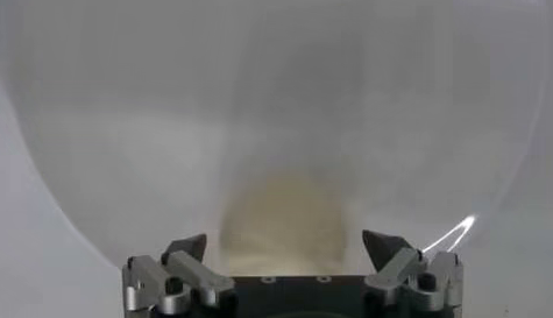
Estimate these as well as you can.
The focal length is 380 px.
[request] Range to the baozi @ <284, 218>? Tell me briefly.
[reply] The distance between the lens and the baozi @ <284, 218> is 254mm.
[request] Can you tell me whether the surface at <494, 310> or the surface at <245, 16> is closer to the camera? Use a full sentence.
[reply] In this photo, of the surface at <494, 310> and the surface at <245, 16>, the one closer to the camera is the surface at <245, 16>.
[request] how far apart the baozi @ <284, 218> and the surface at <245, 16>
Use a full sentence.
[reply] A straight line from the baozi @ <284, 218> to the surface at <245, 16> would be 129mm long.
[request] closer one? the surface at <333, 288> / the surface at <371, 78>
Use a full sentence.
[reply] The surface at <333, 288> and the surface at <371, 78> differ in depth, and the closer of them is the surface at <333, 288>.
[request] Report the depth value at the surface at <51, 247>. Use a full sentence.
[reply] From the viewpoint of this photo, the surface at <51, 247> is 242mm away.
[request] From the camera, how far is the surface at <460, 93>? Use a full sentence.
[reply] The z-distance from the camera to the surface at <460, 93> is 254mm.
